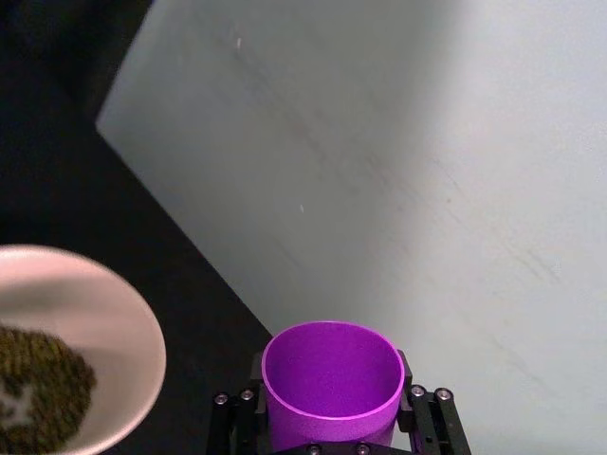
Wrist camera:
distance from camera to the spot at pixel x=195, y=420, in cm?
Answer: 32.7
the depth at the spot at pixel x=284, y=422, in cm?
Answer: 12.8
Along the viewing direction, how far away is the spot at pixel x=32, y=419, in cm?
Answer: 22.9
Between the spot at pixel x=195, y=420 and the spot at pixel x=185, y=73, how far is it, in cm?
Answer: 71.1
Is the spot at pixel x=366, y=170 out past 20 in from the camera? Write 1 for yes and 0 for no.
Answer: 1
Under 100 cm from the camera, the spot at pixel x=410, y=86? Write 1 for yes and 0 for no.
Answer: 1
